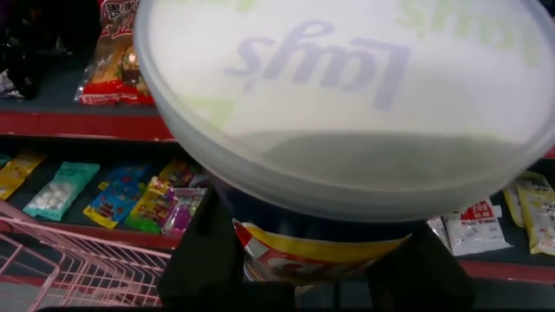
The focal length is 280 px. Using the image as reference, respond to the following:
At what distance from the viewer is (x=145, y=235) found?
2.456 feet

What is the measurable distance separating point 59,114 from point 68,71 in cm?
14.7

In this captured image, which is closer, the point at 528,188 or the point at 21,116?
the point at 21,116

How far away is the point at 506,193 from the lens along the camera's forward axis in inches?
30.52

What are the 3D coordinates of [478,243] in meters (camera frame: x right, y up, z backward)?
(0.490, -0.199, -0.684)

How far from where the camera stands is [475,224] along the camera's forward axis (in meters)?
0.697

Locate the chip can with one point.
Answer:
[348,113]

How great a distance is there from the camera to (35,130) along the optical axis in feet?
1.602

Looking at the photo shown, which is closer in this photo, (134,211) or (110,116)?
(110,116)

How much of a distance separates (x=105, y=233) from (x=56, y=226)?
14.0 centimetres

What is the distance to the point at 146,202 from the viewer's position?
0.801 m

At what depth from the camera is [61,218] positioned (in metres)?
0.777

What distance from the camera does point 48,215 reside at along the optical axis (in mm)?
776

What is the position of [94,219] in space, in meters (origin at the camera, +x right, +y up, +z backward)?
(-0.488, -0.157, -0.758)

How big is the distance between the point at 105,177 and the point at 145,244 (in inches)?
10.82

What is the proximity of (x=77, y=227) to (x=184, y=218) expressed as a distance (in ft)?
0.959

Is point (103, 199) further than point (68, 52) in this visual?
Yes

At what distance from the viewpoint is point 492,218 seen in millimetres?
702
